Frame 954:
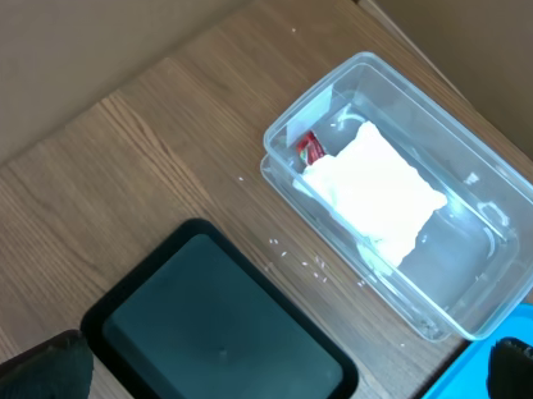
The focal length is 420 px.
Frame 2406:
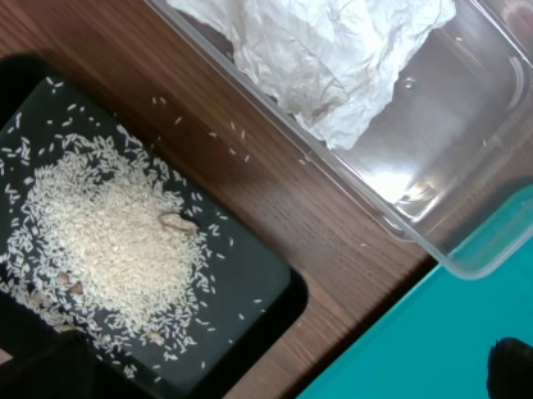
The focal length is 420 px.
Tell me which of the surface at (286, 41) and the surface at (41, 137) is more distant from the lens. surface at (41, 137)
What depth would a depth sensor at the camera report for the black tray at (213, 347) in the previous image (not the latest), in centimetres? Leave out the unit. 48.5
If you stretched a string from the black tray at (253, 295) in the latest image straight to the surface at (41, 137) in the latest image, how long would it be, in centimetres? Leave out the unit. 20.6
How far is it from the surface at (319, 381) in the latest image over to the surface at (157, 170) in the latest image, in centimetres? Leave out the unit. 23.1
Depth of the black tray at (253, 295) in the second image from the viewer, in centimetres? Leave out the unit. 35.2
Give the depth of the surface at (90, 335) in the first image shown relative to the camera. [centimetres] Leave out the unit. 48.8
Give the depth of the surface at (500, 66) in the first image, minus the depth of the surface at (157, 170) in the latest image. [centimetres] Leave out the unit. 20.1
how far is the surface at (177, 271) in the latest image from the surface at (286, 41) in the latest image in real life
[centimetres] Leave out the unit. 19.8
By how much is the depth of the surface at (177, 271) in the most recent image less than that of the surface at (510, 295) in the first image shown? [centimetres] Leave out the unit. 6.7
